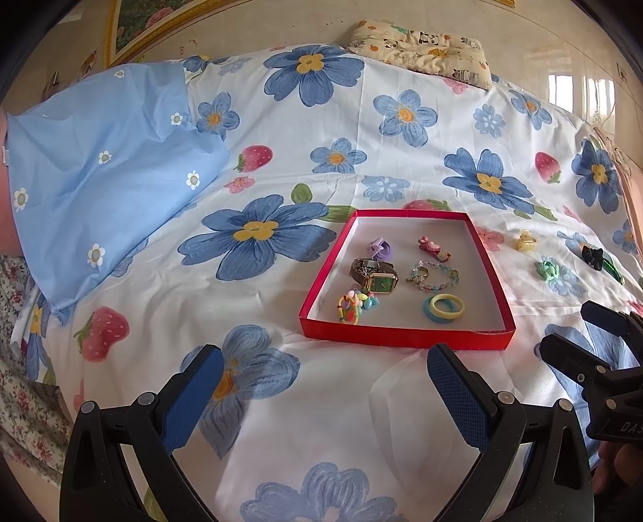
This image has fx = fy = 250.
Prompt: Estimate depth: the spot at pixel 134,364. [millimeters]
Response: 214

Prompt: The spot at pixel 242,176 or the spot at pixel 361,356, farther from camera?
Response: spot at pixel 242,176

Prompt: Could you tell me how far apart the spot at pixel 361,356 and the spot at pixel 236,103 really are (millimeters)?
Response: 756

